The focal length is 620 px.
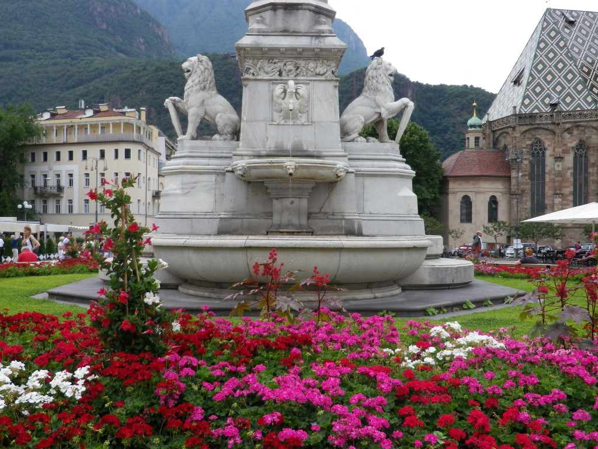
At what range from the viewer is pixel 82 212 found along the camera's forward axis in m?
60.2

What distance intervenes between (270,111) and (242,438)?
25.0 ft

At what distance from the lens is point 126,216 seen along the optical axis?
4613mm

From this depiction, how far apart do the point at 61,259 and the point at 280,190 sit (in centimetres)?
1443

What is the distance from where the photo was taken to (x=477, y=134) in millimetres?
73125

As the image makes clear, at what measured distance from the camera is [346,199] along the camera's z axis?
10539 millimetres

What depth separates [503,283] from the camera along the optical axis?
14.8 m

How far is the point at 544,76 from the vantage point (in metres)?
65.3

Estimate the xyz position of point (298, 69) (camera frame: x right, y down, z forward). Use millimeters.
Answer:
(-15, -2630, 10602)

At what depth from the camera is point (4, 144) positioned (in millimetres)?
55656

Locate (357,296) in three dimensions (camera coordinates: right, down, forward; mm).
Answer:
(875, 1086, 9375)

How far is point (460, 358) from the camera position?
480 centimetres

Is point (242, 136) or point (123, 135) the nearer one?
point (242, 136)

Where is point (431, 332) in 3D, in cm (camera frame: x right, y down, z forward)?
(123, 101, 581)

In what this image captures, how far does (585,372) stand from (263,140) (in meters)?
7.15

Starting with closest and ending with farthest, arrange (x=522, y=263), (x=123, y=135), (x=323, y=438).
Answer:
(x=323, y=438) < (x=522, y=263) < (x=123, y=135)

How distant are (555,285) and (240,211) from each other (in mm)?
5967

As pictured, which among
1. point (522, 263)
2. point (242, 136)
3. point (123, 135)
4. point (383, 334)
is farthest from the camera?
point (123, 135)

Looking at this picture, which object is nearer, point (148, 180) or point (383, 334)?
point (383, 334)

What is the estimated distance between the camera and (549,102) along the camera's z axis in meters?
63.5

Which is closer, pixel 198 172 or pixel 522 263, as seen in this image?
pixel 198 172

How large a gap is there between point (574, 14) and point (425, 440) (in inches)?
2985

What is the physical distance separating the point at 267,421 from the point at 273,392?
34 centimetres
